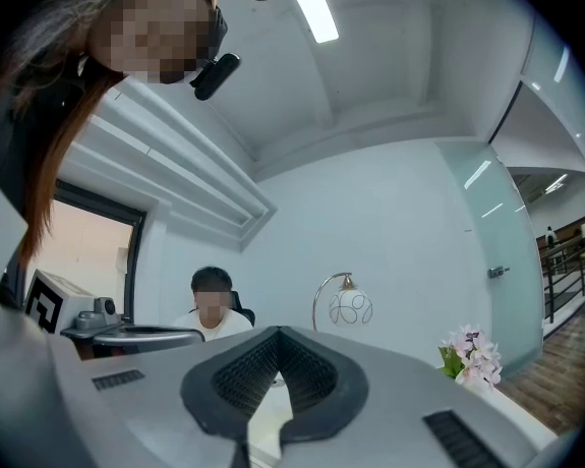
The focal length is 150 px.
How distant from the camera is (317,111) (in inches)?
69.75

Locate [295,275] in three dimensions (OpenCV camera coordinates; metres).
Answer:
(0.030, 0.377, 1.368)

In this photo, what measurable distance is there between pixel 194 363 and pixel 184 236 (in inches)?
54.05

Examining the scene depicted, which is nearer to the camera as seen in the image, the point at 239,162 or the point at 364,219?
the point at 364,219

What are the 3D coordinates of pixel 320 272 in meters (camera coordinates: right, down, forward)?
(0.249, 0.328, 1.290)

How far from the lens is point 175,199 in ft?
3.503

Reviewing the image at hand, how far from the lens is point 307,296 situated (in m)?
1.261

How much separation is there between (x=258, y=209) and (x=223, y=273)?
1.050 metres

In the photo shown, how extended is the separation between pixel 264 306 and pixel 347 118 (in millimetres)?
2652

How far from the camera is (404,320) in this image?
0.913 meters

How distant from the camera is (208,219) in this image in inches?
54.95

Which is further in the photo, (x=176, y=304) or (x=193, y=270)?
(x=193, y=270)

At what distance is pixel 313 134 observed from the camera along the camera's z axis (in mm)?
2016

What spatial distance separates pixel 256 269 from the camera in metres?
1.551

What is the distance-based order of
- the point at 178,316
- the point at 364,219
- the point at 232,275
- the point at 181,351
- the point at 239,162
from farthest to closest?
the point at 239,162, the point at 232,275, the point at 364,219, the point at 178,316, the point at 181,351

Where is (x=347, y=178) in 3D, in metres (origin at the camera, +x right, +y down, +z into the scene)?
(0.553, -0.561, 1.485)

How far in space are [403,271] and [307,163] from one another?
149.4 cm

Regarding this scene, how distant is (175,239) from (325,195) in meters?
1.404

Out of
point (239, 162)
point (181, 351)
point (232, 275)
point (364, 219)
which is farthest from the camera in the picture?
point (239, 162)

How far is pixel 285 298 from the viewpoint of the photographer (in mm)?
1331

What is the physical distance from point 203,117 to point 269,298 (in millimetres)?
2186

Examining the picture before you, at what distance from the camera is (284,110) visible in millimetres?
1800

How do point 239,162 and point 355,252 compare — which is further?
point 239,162
